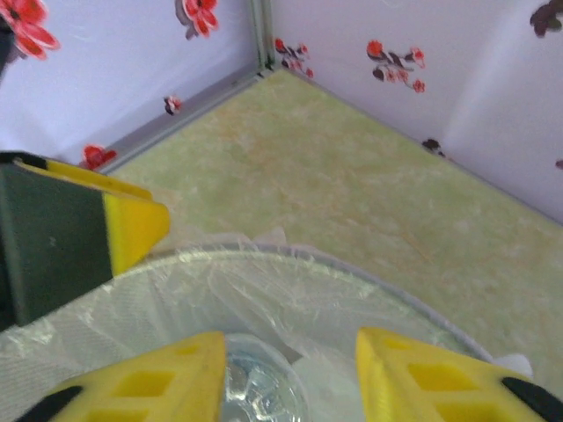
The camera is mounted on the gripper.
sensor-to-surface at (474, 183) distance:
508 mm
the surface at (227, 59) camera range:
700 mm
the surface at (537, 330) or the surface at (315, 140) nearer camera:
the surface at (537, 330)
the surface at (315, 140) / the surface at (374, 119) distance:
117 mm
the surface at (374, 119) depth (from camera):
605 mm
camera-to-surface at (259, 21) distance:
676 mm
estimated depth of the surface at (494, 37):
405 mm
